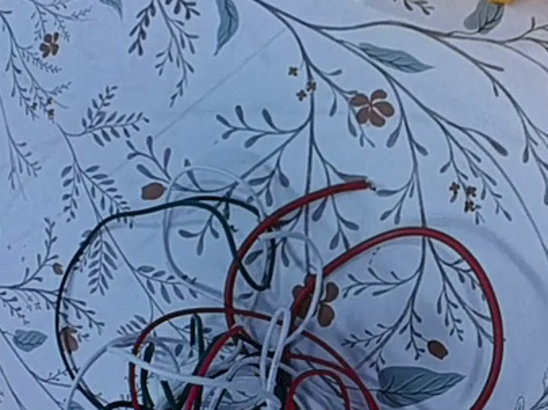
- What's nearer the camera in this picture, the spot at (10, 397) or the spot at (531, 322)?
- The spot at (531, 322) is nearer the lens.
- Could you tell me how far apart the spot at (276, 119) and the spot at (246, 290) really are? No need to be exact.
- About 0.07 meters, straight-line.
- Give me the depth of the spot at (246, 290). No need to be exact.
- Close to 0.18 meters.
- From where this photo was taken, how far away is the spot at (276, 119)? No need to be exact.
- The depth is 0.18 meters.
